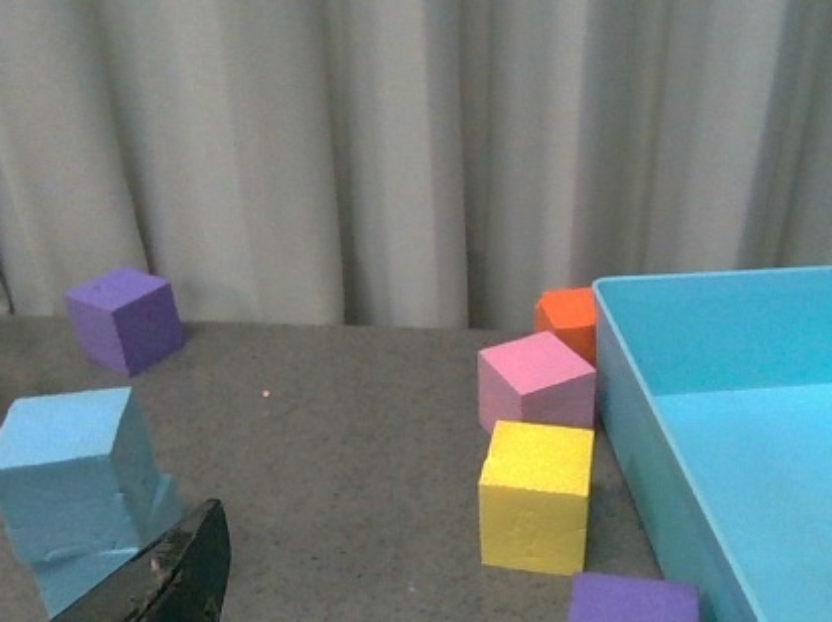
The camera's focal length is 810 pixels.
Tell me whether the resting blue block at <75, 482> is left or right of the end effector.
Left.
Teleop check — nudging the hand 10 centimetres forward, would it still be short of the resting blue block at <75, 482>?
Yes.
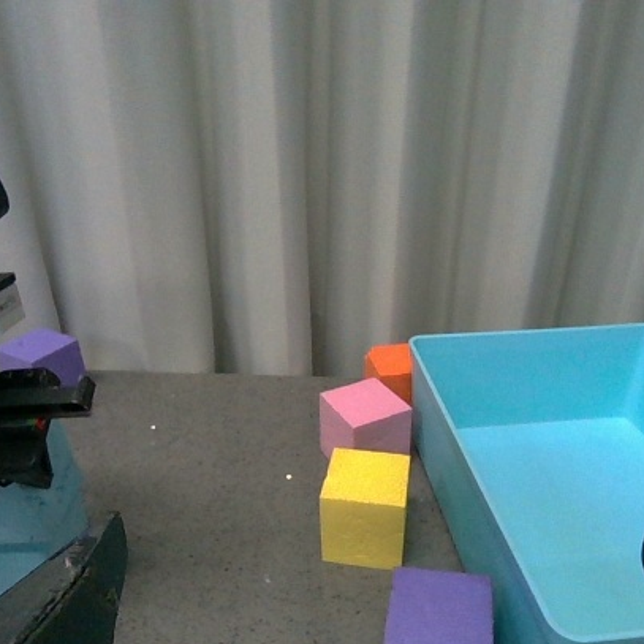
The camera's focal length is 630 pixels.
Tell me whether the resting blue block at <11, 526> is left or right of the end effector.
Left.
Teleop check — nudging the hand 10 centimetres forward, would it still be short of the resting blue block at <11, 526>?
Yes.
